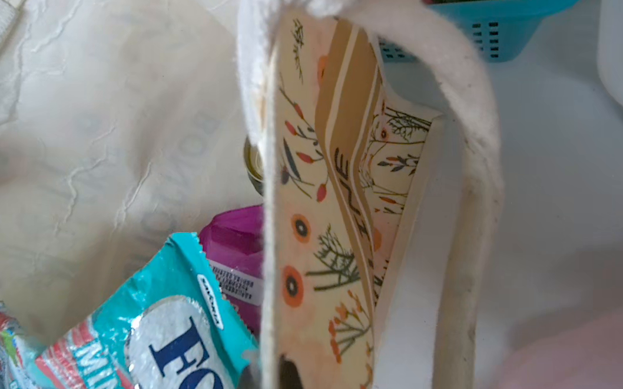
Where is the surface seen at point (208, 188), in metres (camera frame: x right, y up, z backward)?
(-0.078, 0.005, -0.292)

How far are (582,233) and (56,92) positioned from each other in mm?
344

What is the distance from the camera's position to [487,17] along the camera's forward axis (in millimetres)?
252

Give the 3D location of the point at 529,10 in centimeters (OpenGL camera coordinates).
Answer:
(12.6, 10.2, -24.1)

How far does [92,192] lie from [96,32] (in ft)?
0.32

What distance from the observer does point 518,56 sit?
0.34 m

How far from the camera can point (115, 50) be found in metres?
0.21

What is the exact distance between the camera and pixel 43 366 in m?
0.18

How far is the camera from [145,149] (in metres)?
0.26

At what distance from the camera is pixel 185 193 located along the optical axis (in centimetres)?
28.7

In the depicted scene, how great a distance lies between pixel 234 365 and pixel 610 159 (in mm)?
285

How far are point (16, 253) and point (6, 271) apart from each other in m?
0.01

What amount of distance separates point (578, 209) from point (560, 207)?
1.0cm

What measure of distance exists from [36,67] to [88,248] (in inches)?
4.48

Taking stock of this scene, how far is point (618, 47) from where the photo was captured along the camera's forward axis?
0.22m

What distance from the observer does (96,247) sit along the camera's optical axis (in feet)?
0.84

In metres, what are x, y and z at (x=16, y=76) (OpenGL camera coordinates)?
(-0.159, 0.059, -0.192)

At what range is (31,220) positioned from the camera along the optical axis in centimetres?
22.4

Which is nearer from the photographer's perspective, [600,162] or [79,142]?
[79,142]
